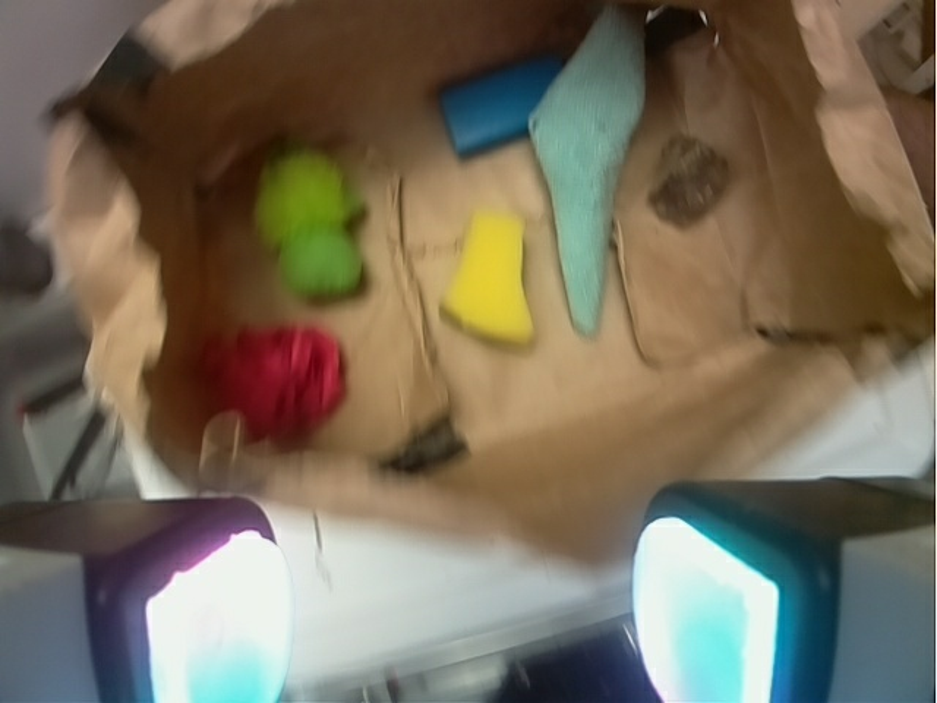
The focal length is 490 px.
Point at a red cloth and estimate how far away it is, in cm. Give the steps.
Pixel: (278, 377)
Endpoints: (214, 388), (343, 378)
Apparent size = √((343 − 214)² + (388 − 378)²) = 129 px
Physical size ≈ 6.0 cm
Depth = focal length × physical size / apparent size = 490 × 6.0 / 129 = 22.8 cm
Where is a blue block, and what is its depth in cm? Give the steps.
Pixel: (486, 110)
Endpoints: (496, 70), (519, 137)
Apparent size = √((519 − 496)² + (137 − 70)²) = 71 px
Physical size ≈ 3.4 cm
Depth = focal length × physical size / apparent size = 490 × 3.4 / 71 = 23.5 cm
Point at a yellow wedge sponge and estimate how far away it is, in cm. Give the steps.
Pixel: (486, 300)
Endpoints: (481, 336), (522, 223)
Apparent size = √((522 − 481)² + (336 − 223)²) = 120 px
Physical size ≈ 5.8 cm
Depth = focal length × physical size / apparent size = 490 × 5.8 / 120 = 23.7 cm
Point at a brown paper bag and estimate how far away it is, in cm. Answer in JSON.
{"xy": [574, 428], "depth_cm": 24.5}
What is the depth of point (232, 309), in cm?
24.6
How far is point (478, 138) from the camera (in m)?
0.239
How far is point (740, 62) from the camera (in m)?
0.202
